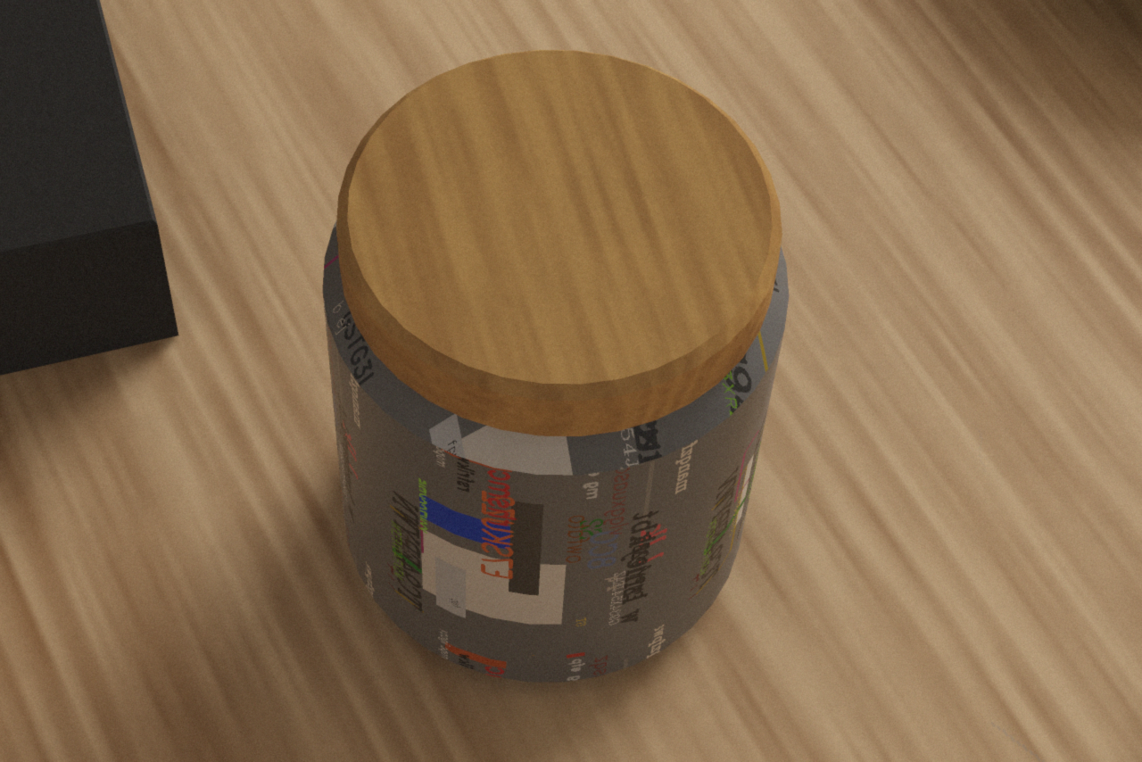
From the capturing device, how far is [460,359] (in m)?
0.361

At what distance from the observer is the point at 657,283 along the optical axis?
371mm

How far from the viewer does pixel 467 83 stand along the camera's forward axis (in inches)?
15.54

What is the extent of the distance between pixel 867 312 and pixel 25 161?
0.191m

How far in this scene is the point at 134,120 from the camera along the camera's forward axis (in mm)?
525

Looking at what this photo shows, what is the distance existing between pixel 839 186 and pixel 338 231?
180 millimetres

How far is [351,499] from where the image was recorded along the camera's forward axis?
16.77 inches

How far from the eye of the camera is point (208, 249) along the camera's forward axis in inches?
19.84

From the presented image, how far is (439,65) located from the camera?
0.538 metres

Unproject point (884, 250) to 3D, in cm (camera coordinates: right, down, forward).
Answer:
(7.4, -3.1, 51.1)

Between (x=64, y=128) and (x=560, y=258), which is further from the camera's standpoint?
(x=64, y=128)

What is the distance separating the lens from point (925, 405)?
0.487 m

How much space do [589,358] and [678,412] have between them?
0.074 ft

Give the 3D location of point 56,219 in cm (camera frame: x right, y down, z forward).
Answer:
(-10.8, -3.4, 45.4)

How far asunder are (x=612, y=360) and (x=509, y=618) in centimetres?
7.6

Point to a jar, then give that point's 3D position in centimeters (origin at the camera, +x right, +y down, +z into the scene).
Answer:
[551,359], at (-0.3, -0.4, 36.1)

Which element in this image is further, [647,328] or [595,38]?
[595,38]

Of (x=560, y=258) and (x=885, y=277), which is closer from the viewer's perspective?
(x=560, y=258)
